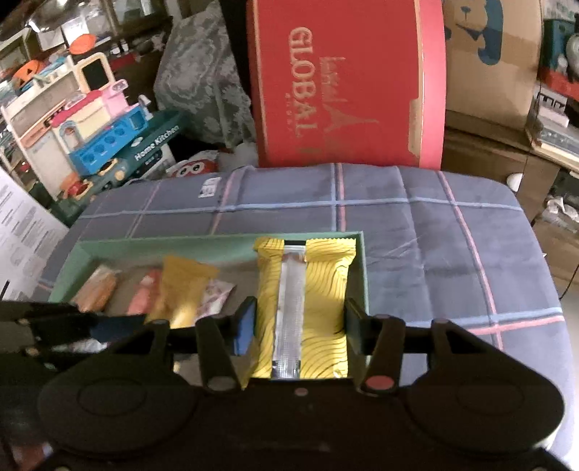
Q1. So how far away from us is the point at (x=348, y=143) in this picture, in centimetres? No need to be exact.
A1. around 43 centimetres

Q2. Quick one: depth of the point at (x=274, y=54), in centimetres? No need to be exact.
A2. around 38 centimetres

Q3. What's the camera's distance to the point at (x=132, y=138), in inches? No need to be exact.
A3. around 29 inches

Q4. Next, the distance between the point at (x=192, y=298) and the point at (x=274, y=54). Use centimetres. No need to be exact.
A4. around 41 centimetres

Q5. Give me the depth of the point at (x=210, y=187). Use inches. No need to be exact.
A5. around 15 inches

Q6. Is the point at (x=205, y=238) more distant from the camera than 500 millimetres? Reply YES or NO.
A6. NO

